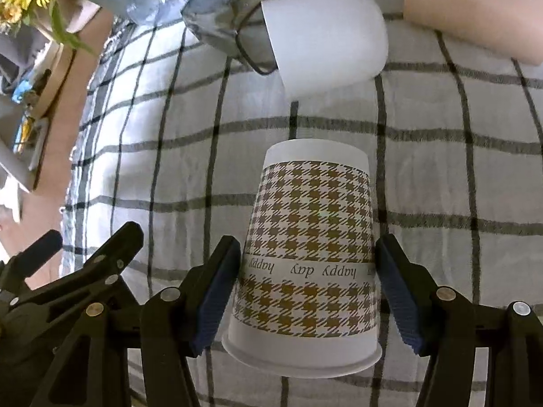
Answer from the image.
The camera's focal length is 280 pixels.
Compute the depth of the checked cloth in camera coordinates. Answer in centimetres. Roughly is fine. 14
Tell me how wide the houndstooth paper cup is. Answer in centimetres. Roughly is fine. 5
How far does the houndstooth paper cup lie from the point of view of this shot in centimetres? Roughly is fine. 9
